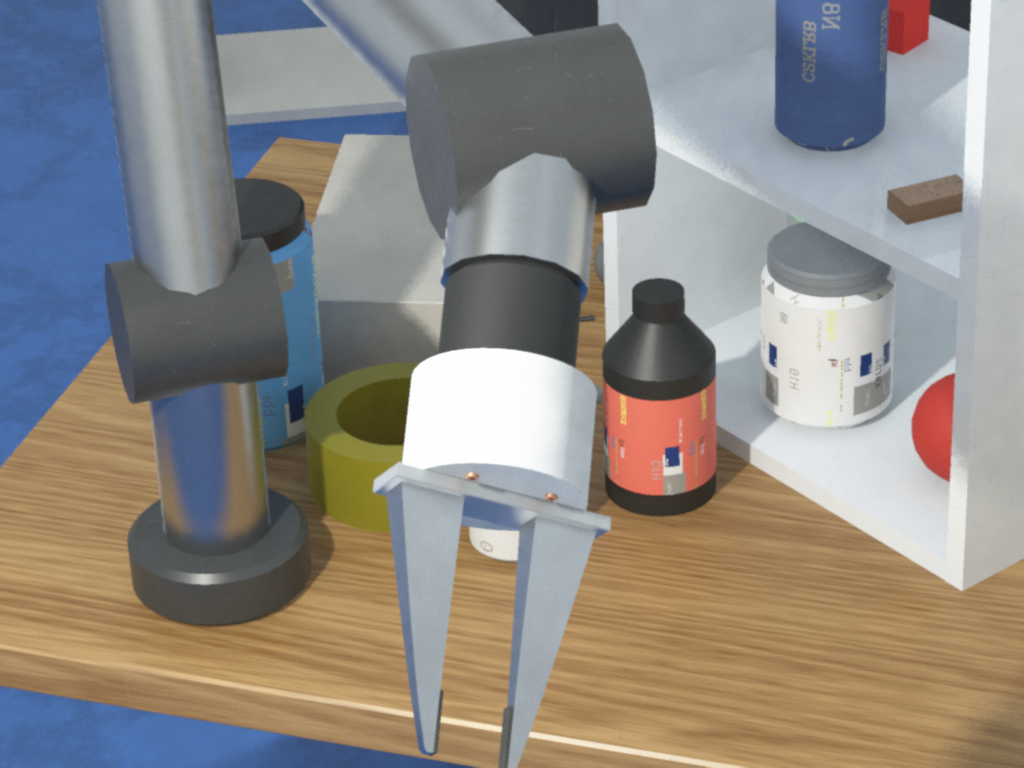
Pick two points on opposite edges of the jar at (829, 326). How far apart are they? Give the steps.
Real size ≈ 7.8 cm
Endpoints: (761, 324), (893, 328)
Size in the image = sqrt((893 - 761)^2 + (328 - 324)^2) = 132 px
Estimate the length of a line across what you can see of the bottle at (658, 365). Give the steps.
Real size ≈ 14.0 cm
Endpoints: (658, 278), (658, 516)
Size in the image = 516 - 278 = 238 px
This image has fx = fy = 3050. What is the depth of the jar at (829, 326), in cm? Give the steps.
Distance from the camera = focal length * real size / size in the image = 3050 * 7.8 / 132 = 180.2 cm
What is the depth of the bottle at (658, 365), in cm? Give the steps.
Distance from the camera = focal length * real size / size in the image = 3050 * 14.0 / 238 = 179.4 cm
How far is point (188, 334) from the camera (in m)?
1.608
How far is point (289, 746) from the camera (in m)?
2.771
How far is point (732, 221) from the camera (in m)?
1.906
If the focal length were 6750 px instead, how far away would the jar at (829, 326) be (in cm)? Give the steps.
Distance from the camera = focal length * real size / size in the image = 6750 * 7.8 / 132 = 398.9 cm
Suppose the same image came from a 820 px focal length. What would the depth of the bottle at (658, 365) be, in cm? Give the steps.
Distance from the camera = focal length * real size / size in the image = 820 * 14.0 / 238 = 48.2 cm
